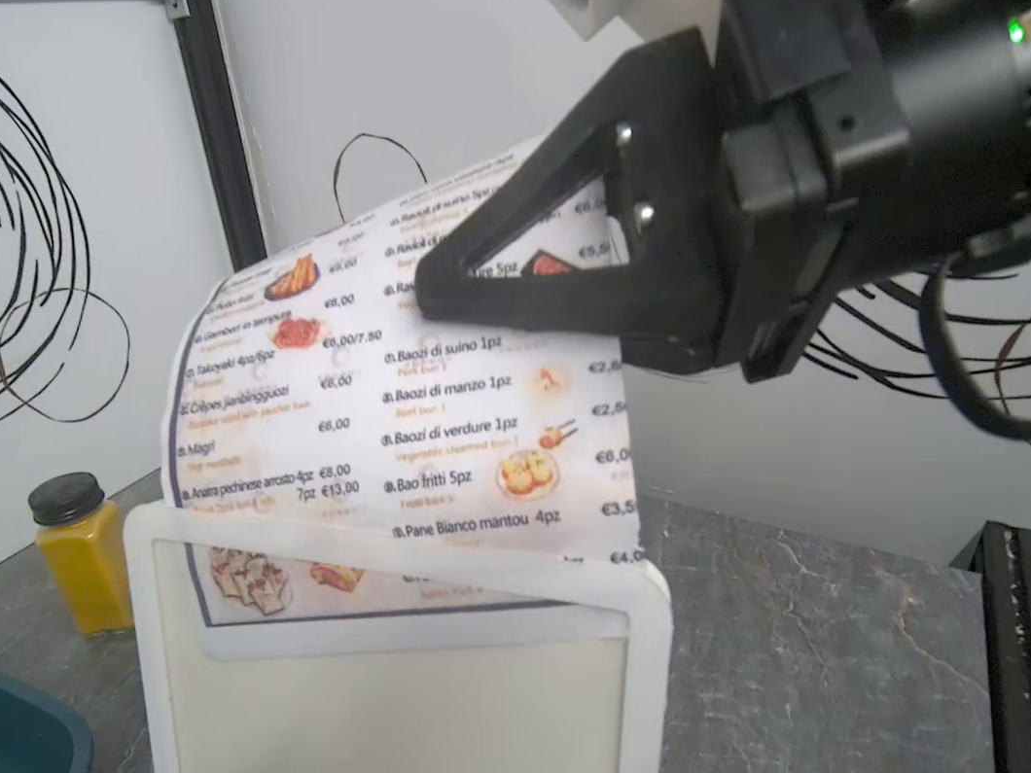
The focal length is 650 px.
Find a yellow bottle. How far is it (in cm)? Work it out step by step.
Pixel: (79, 520)
Endpoints: (68, 473), (99, 631)
Span in pixels = √((99 - 68)² + (631 - 473)²) = 161 px
True span ≈ 11.0 cm
Depth = focal length · true span / span in pixels = 650 · 11.0 / 161 = 44.4 cm
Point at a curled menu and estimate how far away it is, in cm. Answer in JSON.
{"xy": [357, 414], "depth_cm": 18.2}
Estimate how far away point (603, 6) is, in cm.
19.2
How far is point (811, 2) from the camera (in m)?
0.120
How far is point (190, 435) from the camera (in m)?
0.199
